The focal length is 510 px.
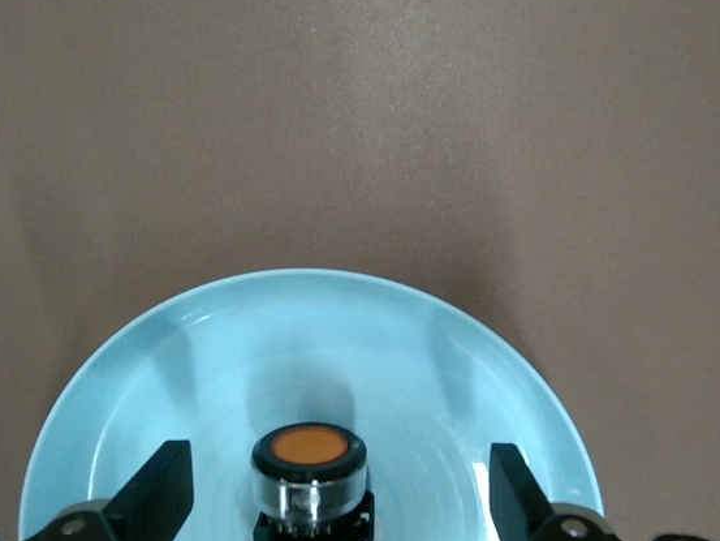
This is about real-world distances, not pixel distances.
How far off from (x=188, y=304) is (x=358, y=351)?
0.185 feet

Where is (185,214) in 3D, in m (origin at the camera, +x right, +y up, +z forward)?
(-0.058, 0.019, 0.171)

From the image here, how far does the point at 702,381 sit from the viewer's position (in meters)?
0.168

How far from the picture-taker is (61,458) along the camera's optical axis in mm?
166

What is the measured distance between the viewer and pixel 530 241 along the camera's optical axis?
0.547 ft

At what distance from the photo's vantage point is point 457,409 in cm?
16.8

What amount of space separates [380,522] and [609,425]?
0.087m

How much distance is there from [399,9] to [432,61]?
2.0cm

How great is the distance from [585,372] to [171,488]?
135 mm

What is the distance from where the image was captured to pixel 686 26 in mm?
159

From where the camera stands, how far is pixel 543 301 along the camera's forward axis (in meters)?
0.168

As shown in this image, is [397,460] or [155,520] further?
[397,460]

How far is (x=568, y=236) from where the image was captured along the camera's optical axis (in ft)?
0.545

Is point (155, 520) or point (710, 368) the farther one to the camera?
point (710, 368)

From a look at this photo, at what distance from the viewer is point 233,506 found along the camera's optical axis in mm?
176

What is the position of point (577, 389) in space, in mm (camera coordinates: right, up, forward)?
(75, -41, 170)

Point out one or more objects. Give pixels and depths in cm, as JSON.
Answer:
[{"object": "orange cap", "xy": [310, 450], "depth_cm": 15.2}, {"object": "plate", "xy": [344, 333], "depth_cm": 16.7}]
